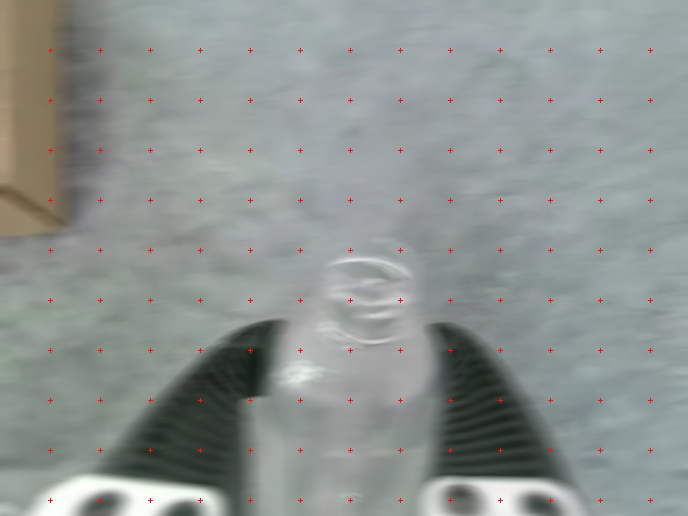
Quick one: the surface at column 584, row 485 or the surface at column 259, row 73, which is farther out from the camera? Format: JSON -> {"answer": "surface at column 259, row 73"}
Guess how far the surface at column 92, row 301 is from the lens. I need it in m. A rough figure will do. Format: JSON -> {"answer_m": 0.23}
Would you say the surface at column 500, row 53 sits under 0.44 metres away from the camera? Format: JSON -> {"answer": true}
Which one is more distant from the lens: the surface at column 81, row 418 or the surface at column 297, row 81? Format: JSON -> {"answer": "surface at column 297, row 81"}
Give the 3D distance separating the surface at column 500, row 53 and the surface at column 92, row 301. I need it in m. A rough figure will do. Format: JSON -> {"answer_m": 0.25}
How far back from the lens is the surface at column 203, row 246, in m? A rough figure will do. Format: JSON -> {"answer_m": 0.24}
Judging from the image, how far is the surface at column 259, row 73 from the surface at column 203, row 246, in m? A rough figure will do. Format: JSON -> {"answer_m": 0.10}
